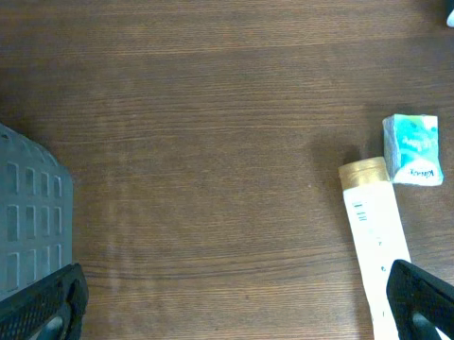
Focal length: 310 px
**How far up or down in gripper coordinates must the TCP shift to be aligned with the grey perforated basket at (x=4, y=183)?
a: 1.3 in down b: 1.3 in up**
a

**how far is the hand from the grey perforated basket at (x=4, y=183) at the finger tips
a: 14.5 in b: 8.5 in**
b

